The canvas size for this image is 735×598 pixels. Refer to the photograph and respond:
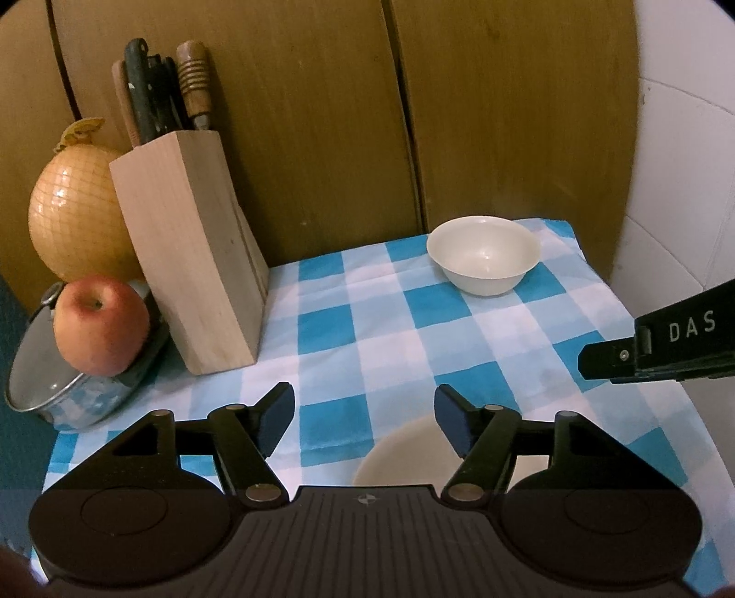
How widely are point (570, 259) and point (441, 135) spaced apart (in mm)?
205

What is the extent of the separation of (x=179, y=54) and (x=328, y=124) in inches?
7.11

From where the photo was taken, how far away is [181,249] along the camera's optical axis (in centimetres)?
24.5

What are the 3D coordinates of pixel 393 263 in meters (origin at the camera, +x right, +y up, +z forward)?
(0.030, 0.055, 0.388)

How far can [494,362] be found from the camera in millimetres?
266

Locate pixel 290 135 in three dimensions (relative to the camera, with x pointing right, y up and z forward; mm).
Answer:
(-83, 190, 331)

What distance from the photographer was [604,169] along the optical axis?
0.38 metres

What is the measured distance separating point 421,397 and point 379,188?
24.9cm

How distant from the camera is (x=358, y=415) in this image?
0.831 feet

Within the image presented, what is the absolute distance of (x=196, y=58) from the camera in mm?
232

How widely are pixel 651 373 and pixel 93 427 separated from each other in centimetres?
44.7

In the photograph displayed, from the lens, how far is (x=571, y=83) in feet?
0.99

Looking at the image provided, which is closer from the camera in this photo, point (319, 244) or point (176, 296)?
point (176, 296)

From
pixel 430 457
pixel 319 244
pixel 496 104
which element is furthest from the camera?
pixel 319 244

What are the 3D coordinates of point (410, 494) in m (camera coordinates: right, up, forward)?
(0.009, -0.035, 0.060)

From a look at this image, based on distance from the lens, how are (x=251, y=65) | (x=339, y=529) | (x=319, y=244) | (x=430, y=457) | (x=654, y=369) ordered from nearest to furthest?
1. (x=339, y=529)
2. (x=654, y=369)
3. (x=430, y=457)
4. (x=251, y=65)
5. (x=319, y=244)

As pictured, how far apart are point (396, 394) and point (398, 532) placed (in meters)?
0.21

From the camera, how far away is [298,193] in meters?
0.38

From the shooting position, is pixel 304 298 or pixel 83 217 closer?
pixel 83 217

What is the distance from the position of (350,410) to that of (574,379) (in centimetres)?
18.2

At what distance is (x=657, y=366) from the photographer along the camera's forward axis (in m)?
0.08

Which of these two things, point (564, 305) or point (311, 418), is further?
point (564, 305)

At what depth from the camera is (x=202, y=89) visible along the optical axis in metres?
0.25
